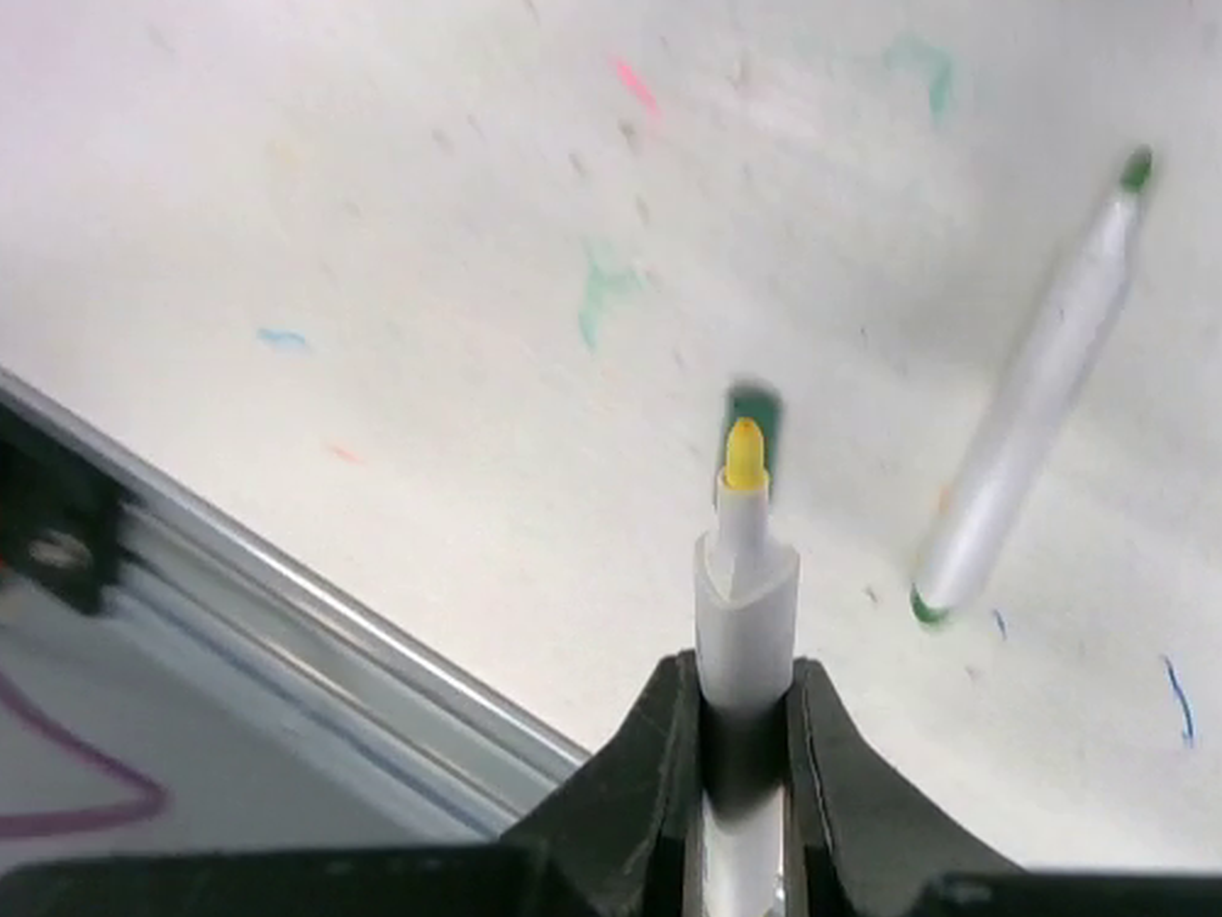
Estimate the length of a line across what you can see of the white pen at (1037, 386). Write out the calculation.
Physical size ≈ 1.5 cm
Endpoints: (1007, 372), (1071, 403)
Size in the image = √((1071 - 1007)² + (403 - 372)²) = 71 px
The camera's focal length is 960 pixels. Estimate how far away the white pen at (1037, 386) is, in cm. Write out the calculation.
Distance = focal length × physical size / size in the image = 960 × 1.5 / 71 = 20.3 cm
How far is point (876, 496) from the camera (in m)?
0.227
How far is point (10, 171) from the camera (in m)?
0.289
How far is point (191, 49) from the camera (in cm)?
24.3
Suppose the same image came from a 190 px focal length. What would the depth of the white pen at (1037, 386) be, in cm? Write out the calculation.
Distance = focal length × physical size / size in the image = 190 × 1.5 / 71 = 4.0 cm
